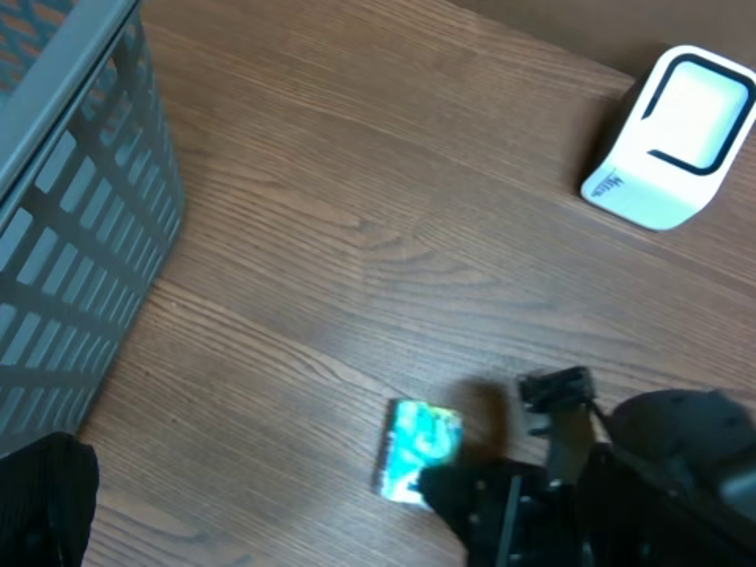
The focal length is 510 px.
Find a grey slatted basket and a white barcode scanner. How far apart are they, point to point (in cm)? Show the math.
Grey slatted basket: pixel (7, 196), depth ≈ 16.2 cm
White barcode scanner: pixel (696, 101), depth ≈ 40.8 cm
Offset across the image ≈ 41.5 cm
Depth offset = 40.8 − 16.2 = 24.6 cm
Total distance = √(offset across the image² + depth offset²) = √(41.5² + 24.6²) = 48.2 cm
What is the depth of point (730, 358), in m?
0.440
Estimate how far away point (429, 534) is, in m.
0.395
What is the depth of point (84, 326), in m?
0.300
